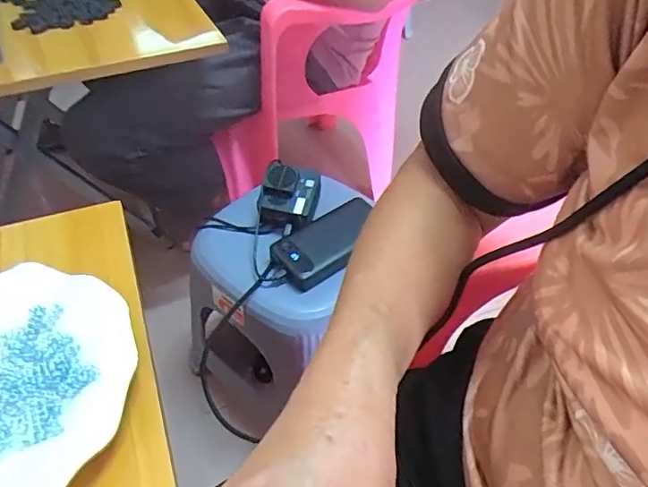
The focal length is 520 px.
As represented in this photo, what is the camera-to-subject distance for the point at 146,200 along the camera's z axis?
0.967 metres

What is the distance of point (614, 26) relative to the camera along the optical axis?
203 millimetres

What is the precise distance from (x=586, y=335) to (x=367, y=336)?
91mm

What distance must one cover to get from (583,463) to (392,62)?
0.926 m

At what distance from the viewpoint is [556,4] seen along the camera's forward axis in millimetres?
234

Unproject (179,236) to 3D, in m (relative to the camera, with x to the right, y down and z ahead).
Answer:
(-0.302, -0.014, 1.089)

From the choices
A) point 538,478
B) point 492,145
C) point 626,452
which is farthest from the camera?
point 492,145

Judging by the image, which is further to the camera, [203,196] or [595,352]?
[203,196]

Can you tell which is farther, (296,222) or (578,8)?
(296,222)

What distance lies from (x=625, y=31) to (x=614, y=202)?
0.067m

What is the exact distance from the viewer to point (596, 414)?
214mm

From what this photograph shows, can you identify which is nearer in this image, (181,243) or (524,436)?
(524,436)

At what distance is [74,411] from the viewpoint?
31.1cm

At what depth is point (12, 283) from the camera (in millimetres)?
361

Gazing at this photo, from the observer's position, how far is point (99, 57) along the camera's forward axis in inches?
29.55

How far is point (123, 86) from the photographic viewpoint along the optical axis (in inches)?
27.15

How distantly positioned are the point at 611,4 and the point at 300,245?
0.487m

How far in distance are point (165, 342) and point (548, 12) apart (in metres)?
0.921

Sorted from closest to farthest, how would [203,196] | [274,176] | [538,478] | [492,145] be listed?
1. [538,478]
2. [492,145]
3. [274,176]
4. [203,196]

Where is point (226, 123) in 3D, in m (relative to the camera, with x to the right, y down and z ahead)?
(-0.159, -0.197, 0.850)

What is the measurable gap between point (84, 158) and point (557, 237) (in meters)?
0.781

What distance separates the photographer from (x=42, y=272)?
364mm

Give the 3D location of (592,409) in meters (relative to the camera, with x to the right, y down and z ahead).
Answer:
(0.111, 0.069, 0.216)
